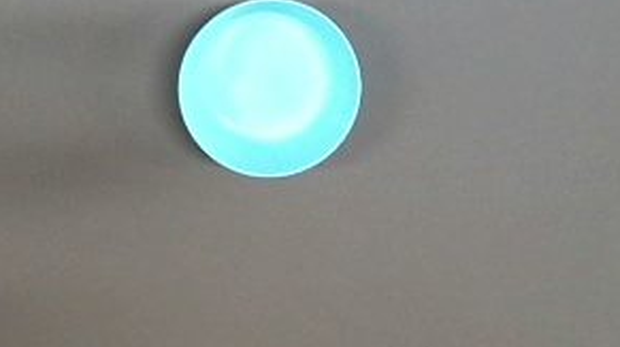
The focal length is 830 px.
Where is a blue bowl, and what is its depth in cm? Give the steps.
Position in the image: (269, 90)
Endpoints: (177, 88), (363, 88)
Size in the image = 363 - 177 = 186 px
True size ≈ 12.5 cm
Distance = focal length × true size / size in the image = 830 × 12.5 / 186 = 55.8 cm
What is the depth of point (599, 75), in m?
0.580
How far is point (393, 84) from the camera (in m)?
0.583
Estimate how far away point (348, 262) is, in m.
0.606
